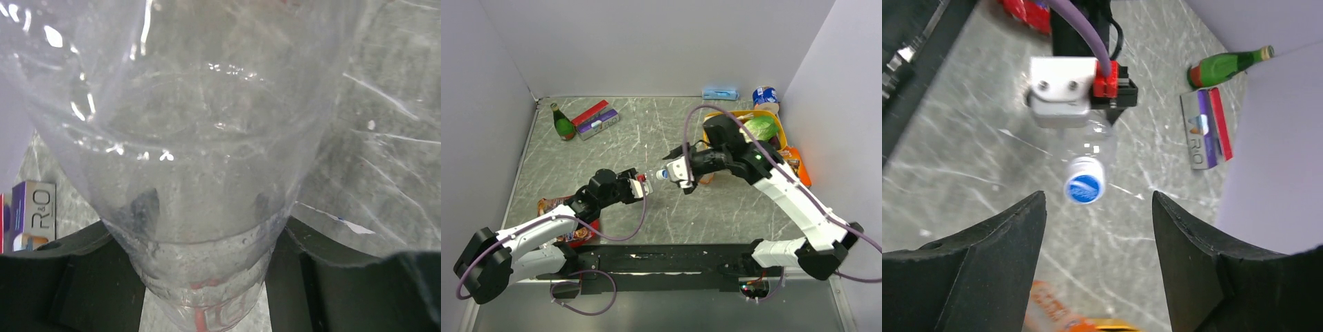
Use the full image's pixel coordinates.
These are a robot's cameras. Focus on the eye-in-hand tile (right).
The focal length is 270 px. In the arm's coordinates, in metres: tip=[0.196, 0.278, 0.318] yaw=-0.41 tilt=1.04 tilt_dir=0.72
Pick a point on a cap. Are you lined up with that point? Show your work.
Cap: at (1083, 187)
Going straight down, the gripper lands at: (982, 179)
Offset right in the picture ~ 0.021 m
Offset up in the picture ~ 0.002 m
Picture right, in the arm's axes = (cos(yaw), sin(yaw)) = (cos(-0.41), sin(-0.41)) = (0.917, -0.399)
Picture up, in the arm's axes = (-sin(yaw), cos(yaw)) = (0.399, 0.917)
Move = offset right * picture right + offset up * picture up = 0.021 * (0.917, -0.399) + 0.002 * (0.399, 0.917) = (0.020, -0.007) m
Goal = tip + move = (0.196, 0.278) + (0.020, -0.007) = (0.216, 0.271) m
Distance to move = sqrt(0.020**2 + (-0.007)**2) = 0.021 m
Lined up (within 0.02 m)? 0.021 >= 0.02, so no
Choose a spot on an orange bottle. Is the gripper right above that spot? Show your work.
Orange bottle: at (1047, 310)
Going straight down, the gripper lands at: (982, 179)
Offset right in the picture ~ 0.059 m
Offset up in the picture ~ -0.169 m
Picture right, in the arm's axes = (cos(yaw), sin(yaw)) = (cos(-0.41), sin(-0.41)) = (0.917, -0.399)
Picture up, in the arm's axes = (-sin(yaw), cos(yaw)) = (0.399, 0.917)
Move = offset right * picture right + offset up * picture up = 0.059 * (0.917, -0.399) + (-0.169) * (0.399, 0.917) = (-0.013, -0.179) m
Goal = tip + move = (0.196, 0.278) + (-0.013, -0.179) = (0.183, 0.099) m
Distance to move = sqrt((-0.013)**2 + (-0.179)**2) = 0.179 m
Lined up (within 0.02 m)? 0.179 >= 0.02, so no
